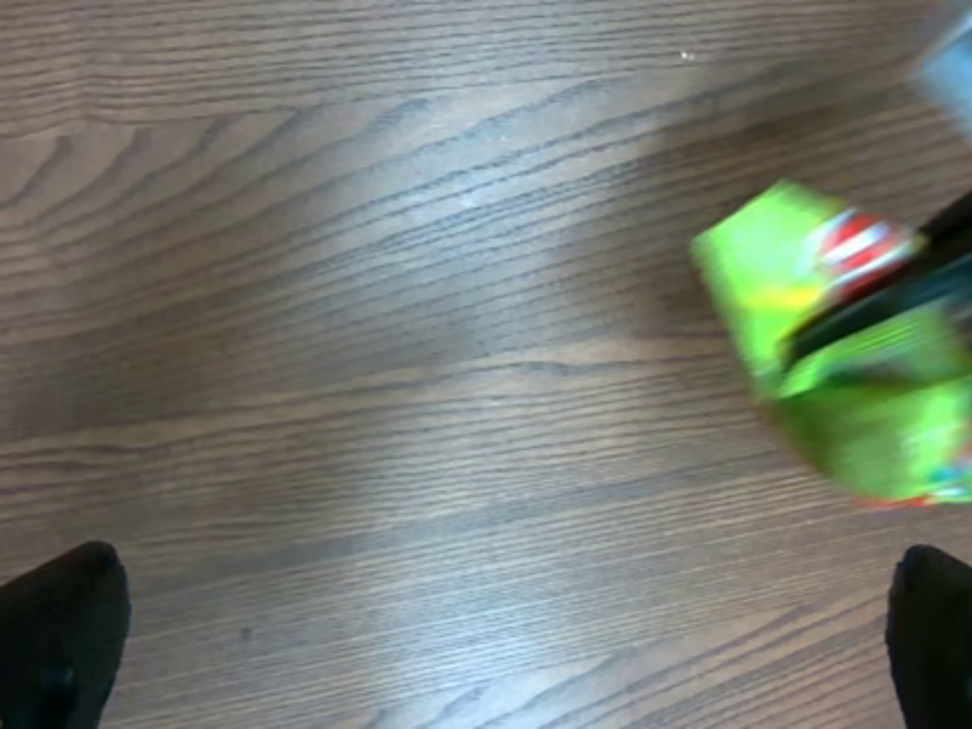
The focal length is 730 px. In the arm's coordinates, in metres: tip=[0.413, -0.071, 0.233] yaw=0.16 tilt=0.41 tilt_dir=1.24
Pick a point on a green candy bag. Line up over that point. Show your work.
Green candy bag: at (875, 404)
Going straight down, the gripper lands at: (390, 351)
Gap right in the picture ~ 0.155 m
Gap up in the picture ~ -0.005 m
Picture right, in the arm's axes = (cos(yaw), sin(yaw)) = (cos(0.16), sin(0.16)) = (0.987, 0.159)
Picture up, in the arm's axes = (-sin(yaw), cos(yaw)) = (-0.159, 0.987)
Move = gap right * picture right + gap up * picture up = 0.155 * (0.987, 0.159) + (-0.005) * (-0.159, 0.987) = (0.154, 0.020) m
New position = tip + move = (0.413, -0.071) + (0.154, 0.020) = (0.567, -0.051) m
Distance to move = sqrt(0.154**2 + 0.020**2) = 0.155 m
Lined up to begin with (within 0.02 m)? 0.155 >= 0.02, so no
